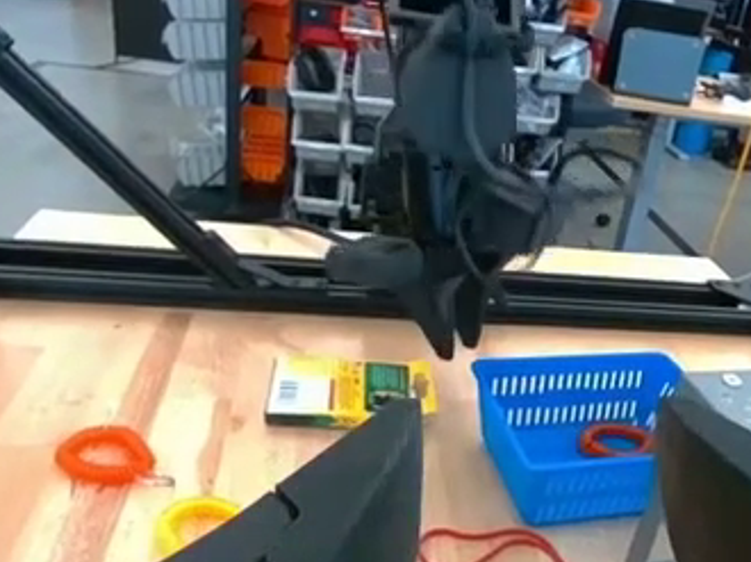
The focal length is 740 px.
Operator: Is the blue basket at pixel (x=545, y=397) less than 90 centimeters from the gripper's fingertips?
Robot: yes
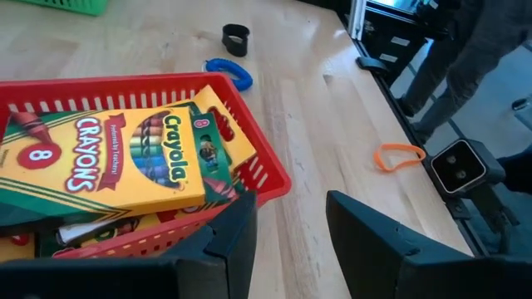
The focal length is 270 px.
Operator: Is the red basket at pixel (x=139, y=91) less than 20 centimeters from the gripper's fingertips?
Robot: yes
